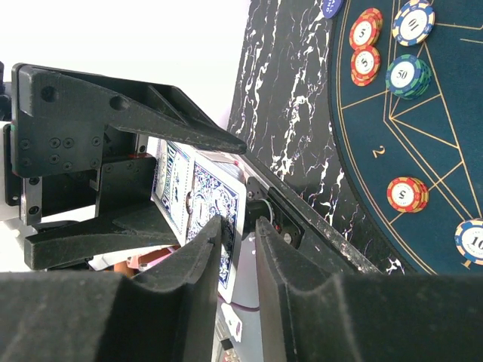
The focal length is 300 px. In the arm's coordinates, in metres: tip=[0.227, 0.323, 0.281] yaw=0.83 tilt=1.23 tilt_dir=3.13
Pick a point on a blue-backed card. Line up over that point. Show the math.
Blue-backed card: pixel (219, 194)
Spot straight below the gripper: right of the picture
Gap right in the picture ≈ -0.002 m
Gap up in the picture ≈ 0.016 m
Picture right, in the arm's axes = (cos(yaw), sin(yaw)) = (cos(0.83), sin(0.83)) = (0.675, 0.738)
Picture up, in the arm's axes = (-sin(yaw), cos(yaw)) = (-0.738, 0.675)
Move = gap right * picture right + gap up * picture up = -0.002 * (0.675, 0.738) + 0.016 * (-0.738, 0.675) = (-0.013, 0.009) m
New position = tip + move = (0.227, 0.323) + (-0.013, 0.009) = (0.214, 0.332) m
Distance to move = sqrt((-0.013)^2 + 0.009^2) = 0.016 m
Lined up before moving (within 0.02 m)? 0.016 < 0.02, so yes
